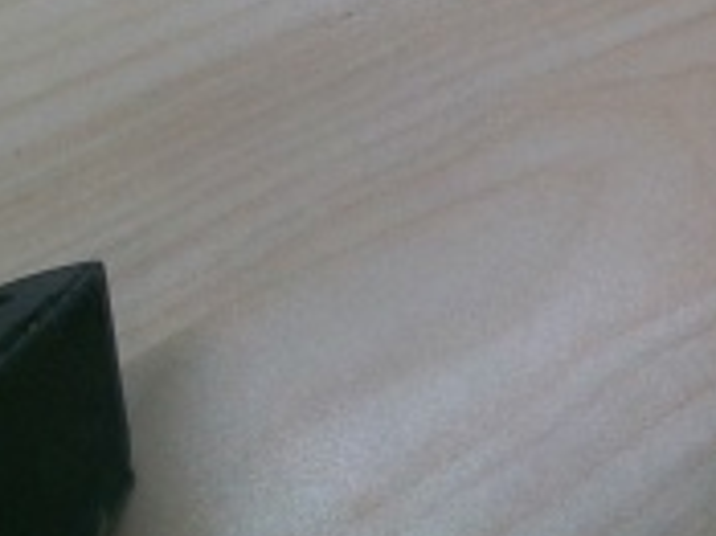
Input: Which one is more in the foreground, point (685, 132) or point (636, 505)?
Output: point (636, 505)
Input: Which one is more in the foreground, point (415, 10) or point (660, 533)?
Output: point (660, 533)
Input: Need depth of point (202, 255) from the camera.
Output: approximately 13.2 cm
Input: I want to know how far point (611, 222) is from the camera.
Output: approximately 12.9 cm
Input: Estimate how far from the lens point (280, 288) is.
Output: approximately 12.9 cm
